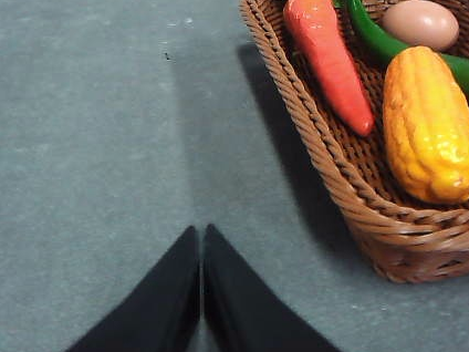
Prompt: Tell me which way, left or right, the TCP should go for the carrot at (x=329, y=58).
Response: Right

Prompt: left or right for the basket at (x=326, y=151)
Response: Right

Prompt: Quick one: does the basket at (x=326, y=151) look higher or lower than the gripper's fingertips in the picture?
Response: Higher

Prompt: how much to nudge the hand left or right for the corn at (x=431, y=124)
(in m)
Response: 0.119 meters right

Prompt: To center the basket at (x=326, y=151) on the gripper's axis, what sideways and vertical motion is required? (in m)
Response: 0.059 meters right, 0.028 meters down

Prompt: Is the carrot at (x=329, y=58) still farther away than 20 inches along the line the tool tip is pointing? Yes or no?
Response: No

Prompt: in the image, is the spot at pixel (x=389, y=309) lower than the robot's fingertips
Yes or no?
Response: Yes

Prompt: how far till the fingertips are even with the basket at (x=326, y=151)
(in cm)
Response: 11.5 centimeters

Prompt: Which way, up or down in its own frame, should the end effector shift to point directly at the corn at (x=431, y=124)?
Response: Down

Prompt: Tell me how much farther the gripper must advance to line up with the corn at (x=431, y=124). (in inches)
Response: 5.6 inches

